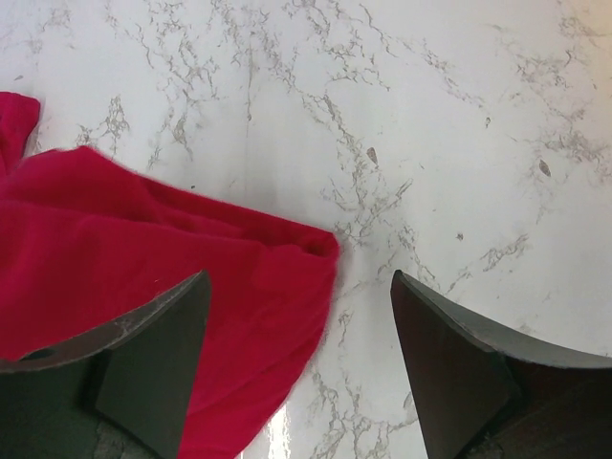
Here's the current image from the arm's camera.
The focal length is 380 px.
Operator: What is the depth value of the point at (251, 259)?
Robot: 284mm.
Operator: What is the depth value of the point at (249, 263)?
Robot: 283mm.
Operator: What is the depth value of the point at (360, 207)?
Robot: 302mm.
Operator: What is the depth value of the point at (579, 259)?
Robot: 256mm.
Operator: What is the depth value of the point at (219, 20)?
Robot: 384mm.
